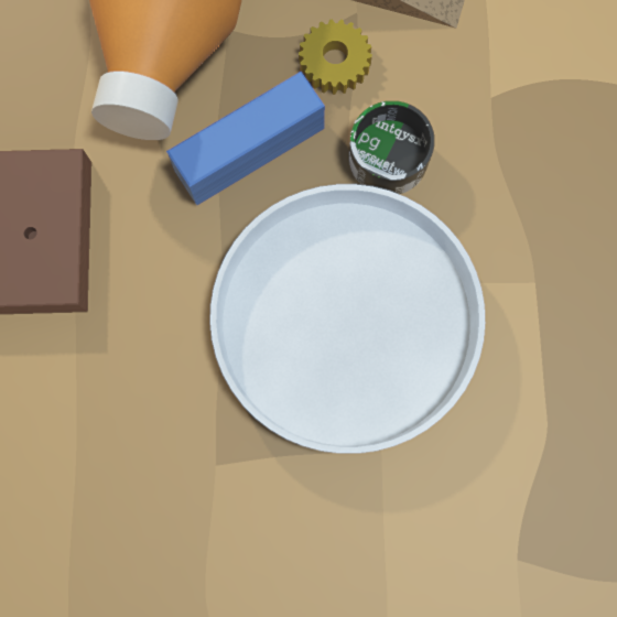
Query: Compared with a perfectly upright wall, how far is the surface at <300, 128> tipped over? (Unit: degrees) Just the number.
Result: 0
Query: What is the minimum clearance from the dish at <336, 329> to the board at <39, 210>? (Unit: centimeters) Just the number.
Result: 5.1
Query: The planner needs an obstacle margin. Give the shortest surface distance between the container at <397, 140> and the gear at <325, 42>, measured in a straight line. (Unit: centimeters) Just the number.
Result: 1.7
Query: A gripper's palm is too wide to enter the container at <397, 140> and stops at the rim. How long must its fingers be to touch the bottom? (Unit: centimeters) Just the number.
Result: 1.5
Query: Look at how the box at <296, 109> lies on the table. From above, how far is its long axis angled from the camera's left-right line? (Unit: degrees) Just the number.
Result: 33
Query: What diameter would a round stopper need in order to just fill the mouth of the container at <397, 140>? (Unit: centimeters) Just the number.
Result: 2.9
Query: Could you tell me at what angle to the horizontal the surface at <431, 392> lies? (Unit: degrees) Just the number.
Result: 0
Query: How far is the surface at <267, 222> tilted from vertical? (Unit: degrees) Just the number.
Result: 8
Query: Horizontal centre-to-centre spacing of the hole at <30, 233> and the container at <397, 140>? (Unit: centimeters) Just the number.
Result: 14.5
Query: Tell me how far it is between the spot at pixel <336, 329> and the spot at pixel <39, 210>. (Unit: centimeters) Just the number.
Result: 12.4
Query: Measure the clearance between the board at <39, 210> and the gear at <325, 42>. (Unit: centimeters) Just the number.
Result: 9.4
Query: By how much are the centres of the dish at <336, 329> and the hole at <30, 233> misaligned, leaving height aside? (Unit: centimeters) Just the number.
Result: 12.6
